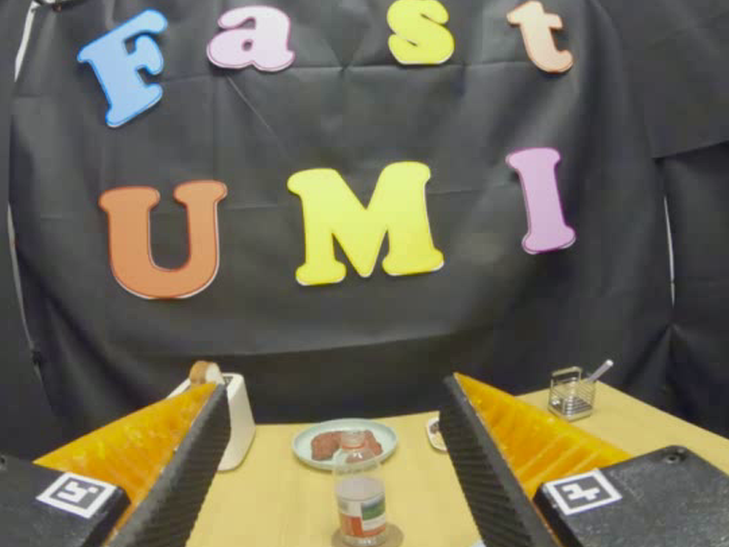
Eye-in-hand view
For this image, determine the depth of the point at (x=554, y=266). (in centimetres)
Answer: 79.1 centimetres
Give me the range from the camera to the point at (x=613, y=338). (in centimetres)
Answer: 82.0 centimetres
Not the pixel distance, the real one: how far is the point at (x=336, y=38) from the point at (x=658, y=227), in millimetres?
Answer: 797 millimetres
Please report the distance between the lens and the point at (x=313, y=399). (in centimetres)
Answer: 77.4 centimetres
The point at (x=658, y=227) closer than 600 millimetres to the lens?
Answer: no
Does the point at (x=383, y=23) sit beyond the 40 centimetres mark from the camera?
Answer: yes
